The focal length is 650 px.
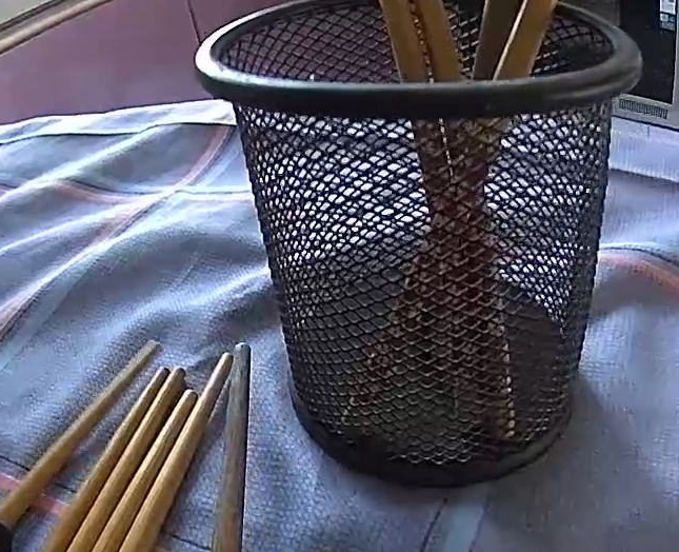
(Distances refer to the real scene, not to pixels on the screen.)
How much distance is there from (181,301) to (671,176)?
0.205 metres

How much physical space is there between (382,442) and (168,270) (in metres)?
0.117

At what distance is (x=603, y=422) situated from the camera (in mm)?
160

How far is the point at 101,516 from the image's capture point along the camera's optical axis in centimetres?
14.3

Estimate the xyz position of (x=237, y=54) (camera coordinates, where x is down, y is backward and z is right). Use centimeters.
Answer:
(-5.1, -14.0, -2.0)

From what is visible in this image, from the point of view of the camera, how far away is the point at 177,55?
3.189ft

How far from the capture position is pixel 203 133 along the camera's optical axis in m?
0.317

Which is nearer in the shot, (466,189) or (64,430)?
(466,189)

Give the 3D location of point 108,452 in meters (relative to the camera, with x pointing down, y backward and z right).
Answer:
(0.046, -0.161, -0.062)

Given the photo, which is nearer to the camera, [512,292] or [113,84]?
[512,292]

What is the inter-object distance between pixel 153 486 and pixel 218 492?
2.0 cm

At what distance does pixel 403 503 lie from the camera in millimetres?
143

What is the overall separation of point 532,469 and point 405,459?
33 mm

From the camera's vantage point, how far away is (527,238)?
0.117 metres

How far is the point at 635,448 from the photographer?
0.497ft

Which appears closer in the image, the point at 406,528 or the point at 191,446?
the point at 406,528

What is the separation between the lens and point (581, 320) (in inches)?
5.56
